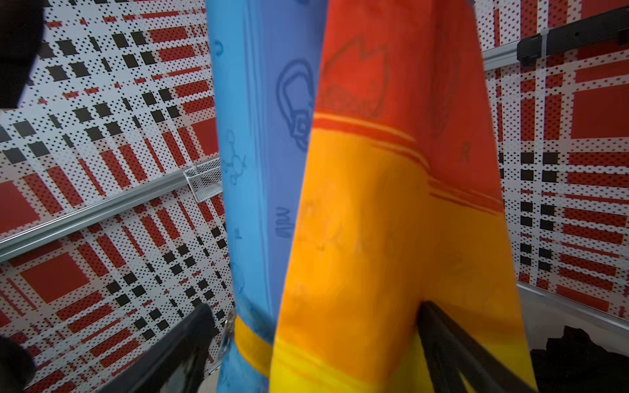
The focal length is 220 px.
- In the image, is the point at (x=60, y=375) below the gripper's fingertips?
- Yes.
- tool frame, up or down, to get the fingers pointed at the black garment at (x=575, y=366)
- Shift down.
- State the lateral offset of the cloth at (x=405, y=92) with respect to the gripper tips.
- Estimate: 27mm right.
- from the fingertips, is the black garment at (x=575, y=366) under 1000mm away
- Yes.
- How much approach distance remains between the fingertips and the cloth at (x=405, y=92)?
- Roughly 9mm.
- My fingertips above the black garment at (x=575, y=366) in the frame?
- Yes.
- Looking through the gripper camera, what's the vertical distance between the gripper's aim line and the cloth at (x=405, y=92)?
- Estimate: 83mm up.
